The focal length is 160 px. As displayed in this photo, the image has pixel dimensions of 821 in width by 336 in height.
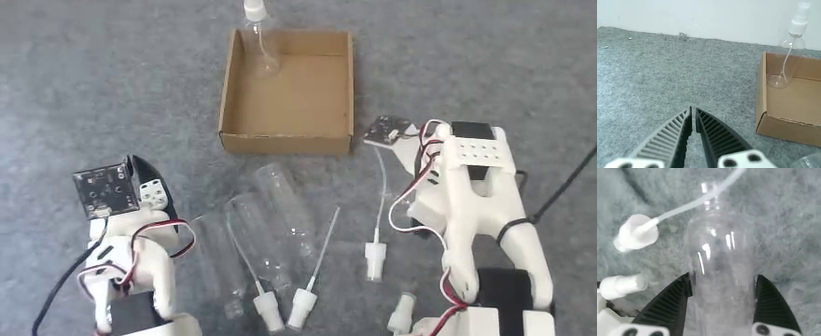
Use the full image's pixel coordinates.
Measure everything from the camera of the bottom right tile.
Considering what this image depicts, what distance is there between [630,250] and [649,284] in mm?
42

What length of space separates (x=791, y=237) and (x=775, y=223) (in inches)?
0.73

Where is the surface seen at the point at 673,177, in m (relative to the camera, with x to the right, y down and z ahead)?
(-0.030, -0.058, 0.121)

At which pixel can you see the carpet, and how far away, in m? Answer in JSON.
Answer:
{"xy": [793, 220], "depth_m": 0.127}

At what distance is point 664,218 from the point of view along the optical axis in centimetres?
13.7

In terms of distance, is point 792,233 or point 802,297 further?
point 802,297

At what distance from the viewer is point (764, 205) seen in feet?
0.407

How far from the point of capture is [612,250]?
0.516 feet

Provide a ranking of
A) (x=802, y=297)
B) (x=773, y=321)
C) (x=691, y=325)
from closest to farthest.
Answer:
1. (x=773, y=321)
2. (x=802, y=297)
3. (x=691, y=325)

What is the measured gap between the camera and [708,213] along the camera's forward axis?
0.130 metres

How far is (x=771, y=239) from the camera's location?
13.5cm

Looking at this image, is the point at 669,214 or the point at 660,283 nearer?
the point at 669,214

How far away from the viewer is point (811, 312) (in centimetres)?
16.5

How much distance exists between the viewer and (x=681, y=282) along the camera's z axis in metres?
0.117

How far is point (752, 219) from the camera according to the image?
0.130 metres

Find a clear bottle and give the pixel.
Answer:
[719,248]

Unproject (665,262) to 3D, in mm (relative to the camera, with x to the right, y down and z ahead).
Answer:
(-46, 11, 157)

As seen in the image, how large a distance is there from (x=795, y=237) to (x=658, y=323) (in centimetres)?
12.0

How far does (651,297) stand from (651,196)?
0.112 m
